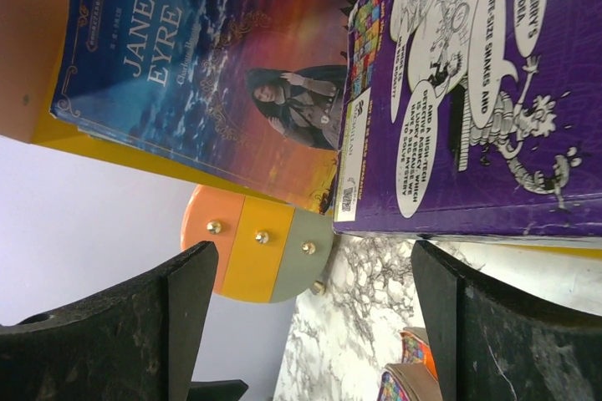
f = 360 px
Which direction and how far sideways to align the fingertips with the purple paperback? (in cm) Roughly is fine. right 5
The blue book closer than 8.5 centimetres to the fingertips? No
